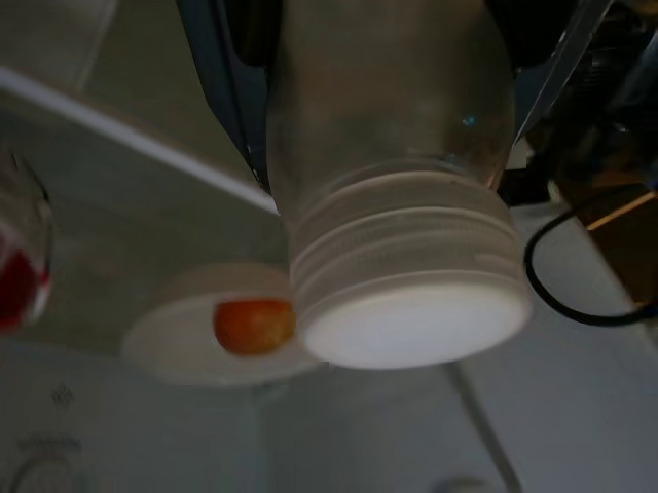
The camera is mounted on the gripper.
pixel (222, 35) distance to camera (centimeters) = 6
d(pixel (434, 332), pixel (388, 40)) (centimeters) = 5
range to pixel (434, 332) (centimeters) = 7
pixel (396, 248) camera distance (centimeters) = 6
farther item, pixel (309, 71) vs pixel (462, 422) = pixel (462, 422)
